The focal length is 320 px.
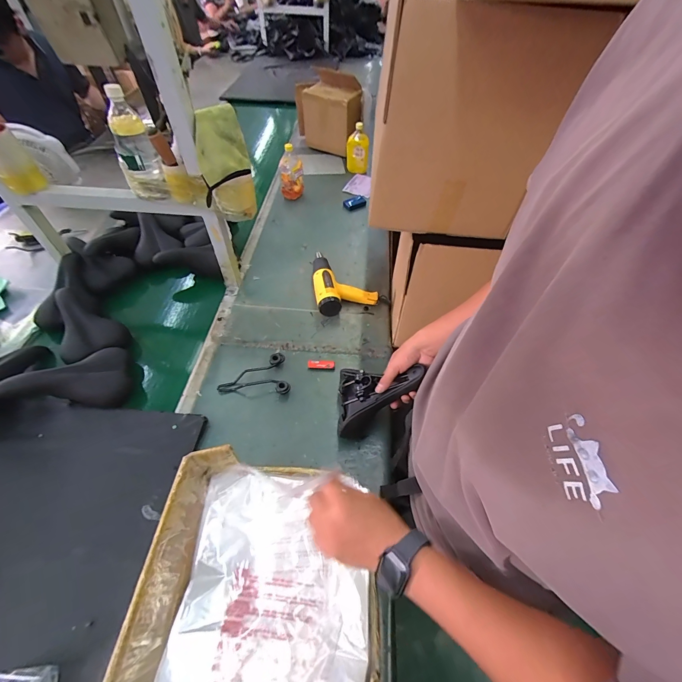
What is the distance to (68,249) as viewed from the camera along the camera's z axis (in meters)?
1.069

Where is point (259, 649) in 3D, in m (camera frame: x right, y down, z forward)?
(-0.127, 0.477, 0.496)

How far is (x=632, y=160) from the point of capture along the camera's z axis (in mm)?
183

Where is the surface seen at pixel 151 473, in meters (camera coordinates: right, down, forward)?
(-0.427, 0.299, 0.723)

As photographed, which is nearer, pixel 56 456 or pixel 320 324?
pixel 56 456

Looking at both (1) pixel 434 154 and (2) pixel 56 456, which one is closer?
(1) pixel 434 154

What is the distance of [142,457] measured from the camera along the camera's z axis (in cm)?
72.5

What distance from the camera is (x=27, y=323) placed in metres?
0.968

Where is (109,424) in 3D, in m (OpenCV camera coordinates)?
(-0.552, 0.200, 0.765)

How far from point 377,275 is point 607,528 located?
3.291ft

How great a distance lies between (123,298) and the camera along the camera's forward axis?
1.148m

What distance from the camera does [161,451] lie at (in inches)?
28.99

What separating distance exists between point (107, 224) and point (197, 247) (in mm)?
517

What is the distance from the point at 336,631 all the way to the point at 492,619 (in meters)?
0.311

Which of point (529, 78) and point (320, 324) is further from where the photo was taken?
point (320, 324)

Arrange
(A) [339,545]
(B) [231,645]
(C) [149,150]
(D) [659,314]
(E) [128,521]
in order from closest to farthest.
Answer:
(D) [659,314], (A) [339,545], (B) [231,645], (E) [128,521], (C) [149,150]

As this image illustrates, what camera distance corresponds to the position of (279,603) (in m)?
0.530

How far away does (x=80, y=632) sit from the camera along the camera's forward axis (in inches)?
21.55

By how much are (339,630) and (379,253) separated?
1.050 metres

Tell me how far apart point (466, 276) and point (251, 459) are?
64.7 centimetres

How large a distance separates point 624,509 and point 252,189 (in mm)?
920

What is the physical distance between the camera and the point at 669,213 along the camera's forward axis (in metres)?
0.153

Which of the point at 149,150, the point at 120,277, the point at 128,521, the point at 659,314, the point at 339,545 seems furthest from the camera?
the point at 120,277
